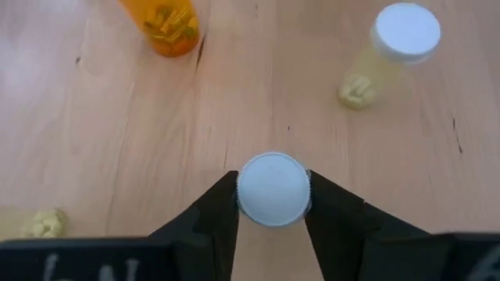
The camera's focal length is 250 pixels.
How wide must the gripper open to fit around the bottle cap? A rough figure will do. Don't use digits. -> One inch.
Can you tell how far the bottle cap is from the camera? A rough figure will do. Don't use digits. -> Three inches.
